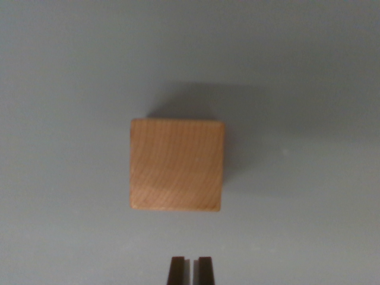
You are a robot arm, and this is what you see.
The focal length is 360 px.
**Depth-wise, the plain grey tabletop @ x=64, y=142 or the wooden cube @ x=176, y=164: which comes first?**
The wooden cube is closest.

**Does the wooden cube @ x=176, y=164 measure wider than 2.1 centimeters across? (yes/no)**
yes

